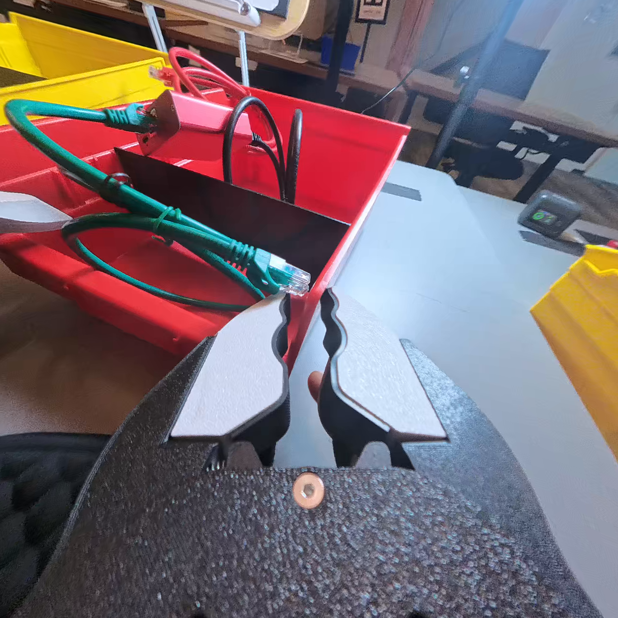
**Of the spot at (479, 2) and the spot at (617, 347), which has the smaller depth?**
the spot at (617, 347)

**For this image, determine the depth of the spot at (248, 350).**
88 mm

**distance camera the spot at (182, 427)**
65 mm

